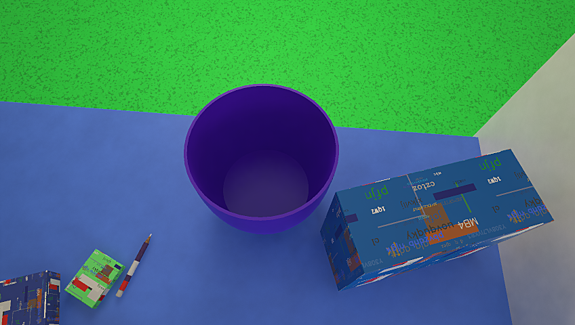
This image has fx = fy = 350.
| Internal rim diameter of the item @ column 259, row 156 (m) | 0.200 meters |
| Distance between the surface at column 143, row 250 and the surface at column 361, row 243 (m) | 0.357 meters |
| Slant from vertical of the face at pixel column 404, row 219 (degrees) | 90° |
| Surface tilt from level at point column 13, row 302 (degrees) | 0° |
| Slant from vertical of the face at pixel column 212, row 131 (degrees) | 4° |
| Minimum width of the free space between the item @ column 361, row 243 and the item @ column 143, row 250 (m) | 0.275 meters |
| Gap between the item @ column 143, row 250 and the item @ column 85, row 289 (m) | 0.009 meters |
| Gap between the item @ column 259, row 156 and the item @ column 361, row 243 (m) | 0.015 meters |
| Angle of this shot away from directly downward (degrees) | 26° |
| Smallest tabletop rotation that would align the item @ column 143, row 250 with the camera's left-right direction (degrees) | 71° |
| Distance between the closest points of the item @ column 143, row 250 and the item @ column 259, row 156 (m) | 0.116 meters |
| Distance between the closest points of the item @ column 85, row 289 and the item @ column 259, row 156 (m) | 0.165 meters |
